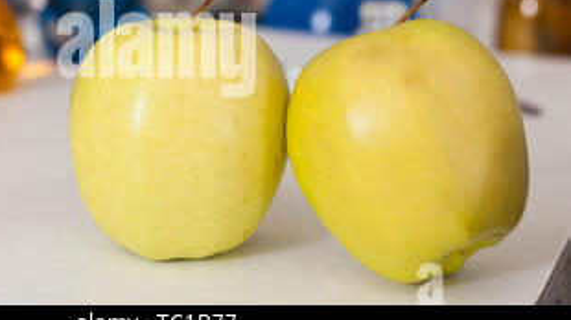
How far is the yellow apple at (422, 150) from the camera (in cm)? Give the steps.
Edge pixels: (406, 20), (406, 282)
Physical size ≈ 8.7 cm
Apparent size = 282 - 20 = 262 px
Focal length ≈ 2120 px
Distance = focal length · physical size / apparent size = 2120 · 8.7 / 262 = 70.4 cm
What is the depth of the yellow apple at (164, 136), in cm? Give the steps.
Edge pixels: (178, 16), (178, 260)
Physical size ≈ 8.4 cm
Apparent size = 260 - 16 = 244 px
Distance = focal length · physical size / apparent size = 2120 · 8.4 / 244 = 73.0 cm
